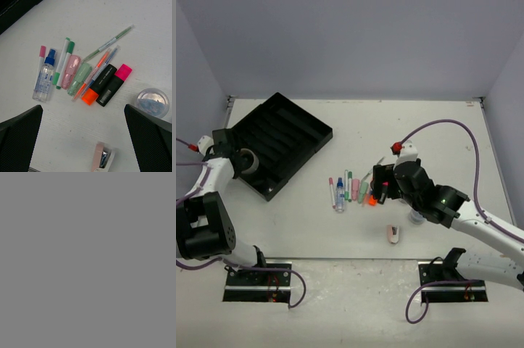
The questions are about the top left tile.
gripper lateral delta to the orange-capped marker at (99, 85): right 0.034 meters
left or right the stapler at (103, 159): right
fingertips to the orange-capped marker at (99, 85) along approach axis: 0.125 meters
the jar at (152, 102) left or right of hand: right
